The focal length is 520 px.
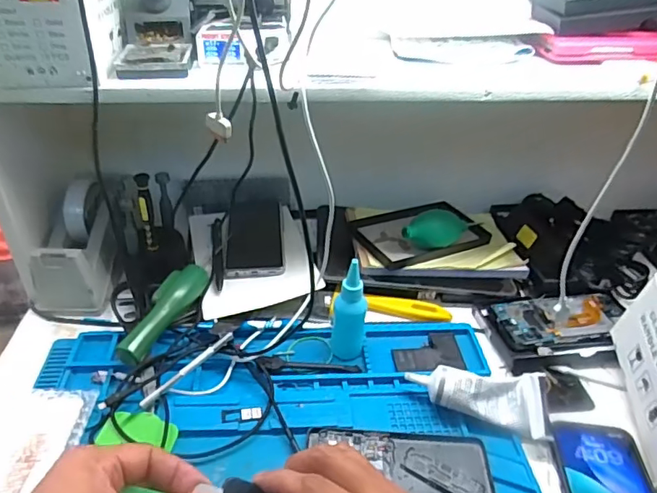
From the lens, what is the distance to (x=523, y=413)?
512 mm

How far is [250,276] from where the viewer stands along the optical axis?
0.643 metres

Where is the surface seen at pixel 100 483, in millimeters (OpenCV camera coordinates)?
(-136, 141, 303)

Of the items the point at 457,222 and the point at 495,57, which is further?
the point at 457,222

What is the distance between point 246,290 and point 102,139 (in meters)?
0.286

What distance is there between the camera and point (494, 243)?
2.379 feet

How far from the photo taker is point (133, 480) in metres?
0.328

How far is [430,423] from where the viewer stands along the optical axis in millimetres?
519

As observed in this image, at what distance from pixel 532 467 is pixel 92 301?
503 mm

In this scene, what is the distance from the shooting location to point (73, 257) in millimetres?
583

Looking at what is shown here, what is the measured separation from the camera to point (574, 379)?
56.2cm

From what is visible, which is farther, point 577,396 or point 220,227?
point 220,227

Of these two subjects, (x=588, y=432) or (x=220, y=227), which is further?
(x=220, y=227)

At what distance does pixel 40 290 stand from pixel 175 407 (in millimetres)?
247

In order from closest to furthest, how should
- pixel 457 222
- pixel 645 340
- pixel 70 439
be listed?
pixel 70 439, pixel 645 340, pixel 457 222

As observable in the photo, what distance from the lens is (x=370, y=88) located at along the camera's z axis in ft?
1.670

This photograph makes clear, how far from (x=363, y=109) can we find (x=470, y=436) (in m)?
0.467

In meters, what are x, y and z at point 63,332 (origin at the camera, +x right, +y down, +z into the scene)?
(-0.313, 0.102, 0.597)

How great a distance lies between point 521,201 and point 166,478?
63.5 cm

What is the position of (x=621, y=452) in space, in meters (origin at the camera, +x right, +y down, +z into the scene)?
(0.265, 0.187, 0.491)

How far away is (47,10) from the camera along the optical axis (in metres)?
0.446

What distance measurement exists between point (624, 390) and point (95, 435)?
52.7cm

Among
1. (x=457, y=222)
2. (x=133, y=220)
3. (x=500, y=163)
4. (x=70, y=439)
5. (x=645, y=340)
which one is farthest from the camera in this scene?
(x=500, y=163)
